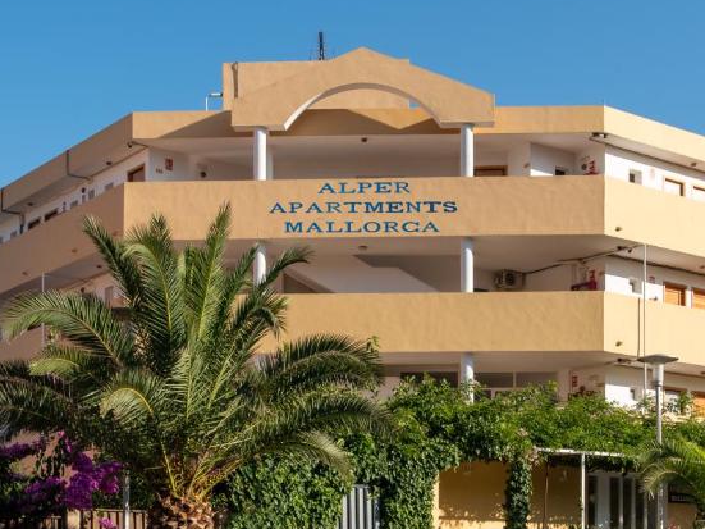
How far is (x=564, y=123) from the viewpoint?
3828 cm

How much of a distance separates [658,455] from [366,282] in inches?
549

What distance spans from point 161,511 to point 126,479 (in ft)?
21.5

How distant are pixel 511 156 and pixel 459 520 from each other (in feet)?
35.7

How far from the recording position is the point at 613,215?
36.9 metres

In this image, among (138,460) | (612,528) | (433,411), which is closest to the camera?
(138,460)

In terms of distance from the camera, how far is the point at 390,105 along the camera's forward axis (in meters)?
40.4

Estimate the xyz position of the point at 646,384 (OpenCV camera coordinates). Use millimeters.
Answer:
(7483, 3055, 38472)

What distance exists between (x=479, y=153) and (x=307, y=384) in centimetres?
1965

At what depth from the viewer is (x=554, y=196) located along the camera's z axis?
3683cm

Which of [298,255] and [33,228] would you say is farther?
[33,228]

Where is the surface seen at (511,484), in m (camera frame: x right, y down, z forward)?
(3.40, 4.71, 32.37)

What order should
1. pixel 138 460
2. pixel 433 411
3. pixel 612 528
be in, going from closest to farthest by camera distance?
pixel 138 460 < pixel 433 411 < pixel 612 528

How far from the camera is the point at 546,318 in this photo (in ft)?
119

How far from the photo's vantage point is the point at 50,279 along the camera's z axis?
4314 cm

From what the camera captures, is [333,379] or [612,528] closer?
[333,379]

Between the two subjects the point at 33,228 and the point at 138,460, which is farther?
the point at 33,228

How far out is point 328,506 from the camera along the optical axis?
30123 millimetres

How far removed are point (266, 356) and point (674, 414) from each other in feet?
60.7

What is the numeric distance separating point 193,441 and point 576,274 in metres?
21.3

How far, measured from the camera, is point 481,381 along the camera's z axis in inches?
1562

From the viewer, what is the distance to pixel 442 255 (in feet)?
130

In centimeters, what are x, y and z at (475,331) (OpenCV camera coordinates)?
(291, 158, 3598)
